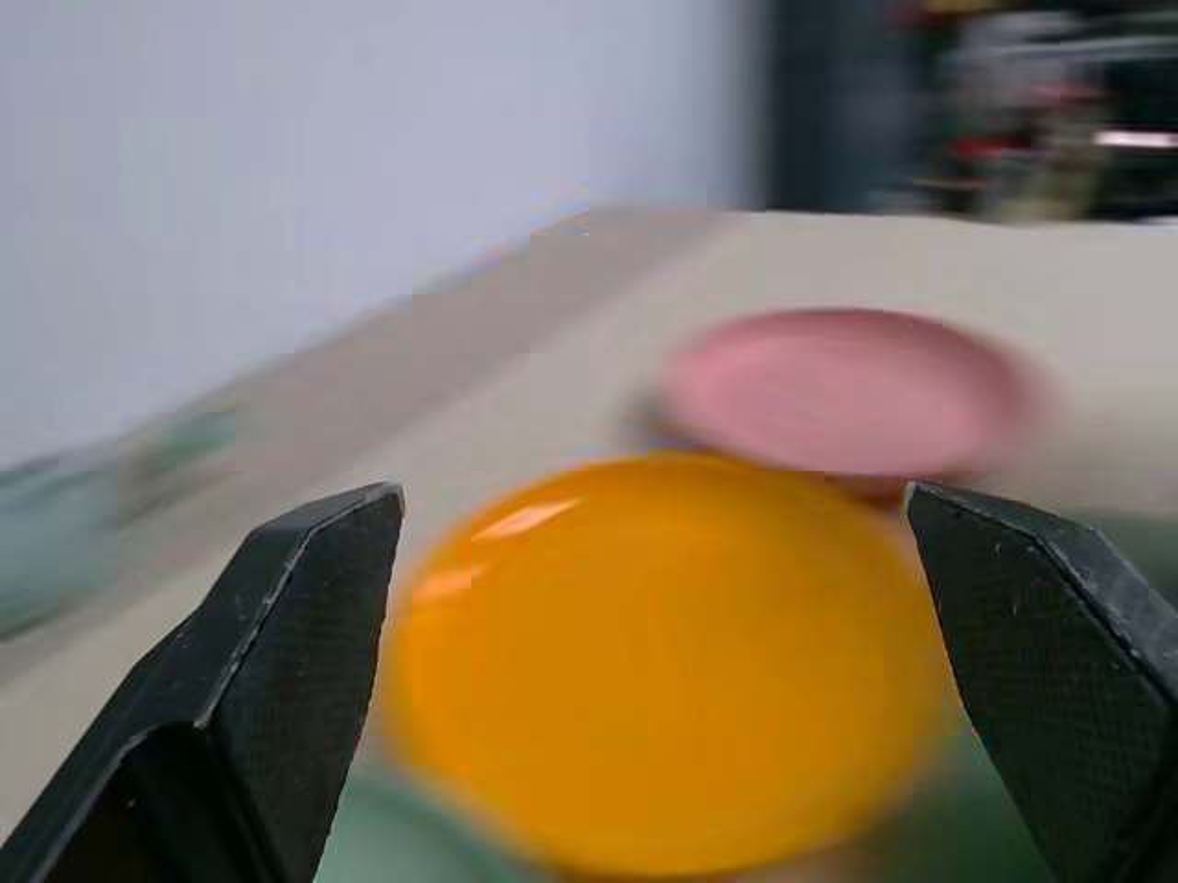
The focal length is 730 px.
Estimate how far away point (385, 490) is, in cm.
9.5
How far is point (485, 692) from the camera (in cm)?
25.5
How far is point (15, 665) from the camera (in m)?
0.305
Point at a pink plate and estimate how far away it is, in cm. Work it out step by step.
Position in the image: (893, 368)
Edge pixels: (687, 351), (1019, 435)
Span in the image = √((1019 − 687)² + (435 − 351)²) = 342 px
Actual span ≈ 18.4 cm
Distance from the camera = focal length × actual span ÷ span in the image = 730 × 18.4 ÷ 342 = 39.3 cm
